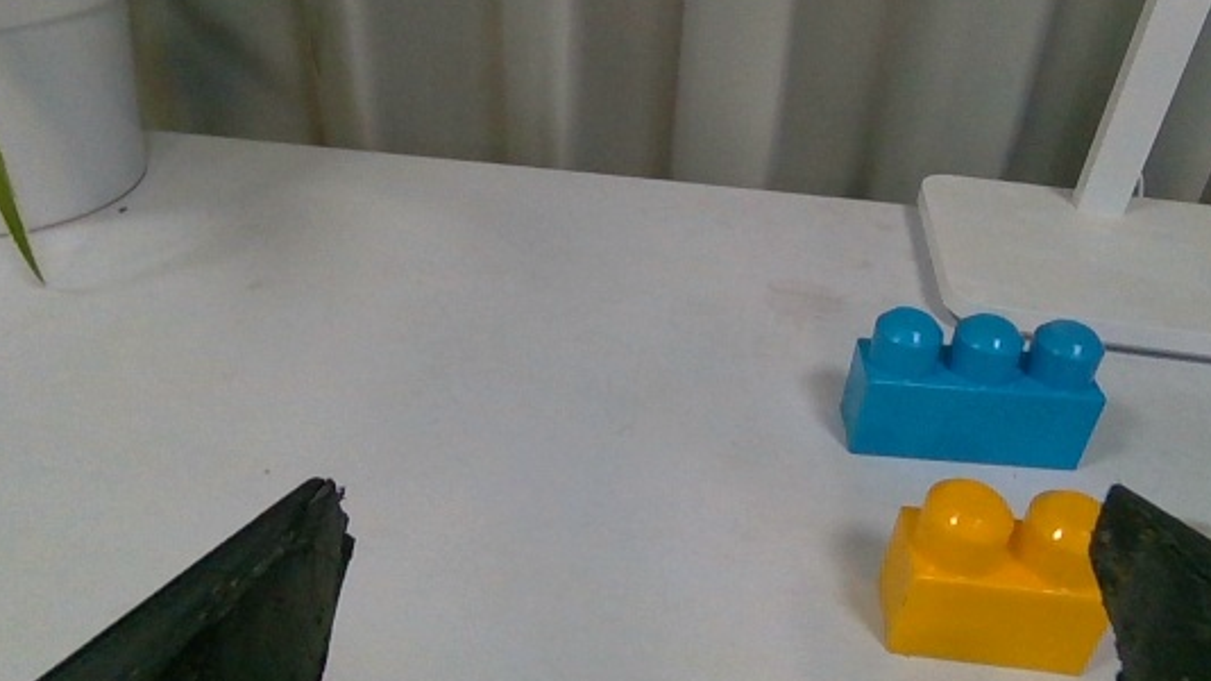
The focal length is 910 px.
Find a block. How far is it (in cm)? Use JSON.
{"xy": [976, 400], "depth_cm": 35.6}
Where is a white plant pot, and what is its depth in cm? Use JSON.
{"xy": [44, 39], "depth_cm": 43.3}
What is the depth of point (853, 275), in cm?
50.7
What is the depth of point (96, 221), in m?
0.507
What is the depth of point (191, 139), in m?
0.602
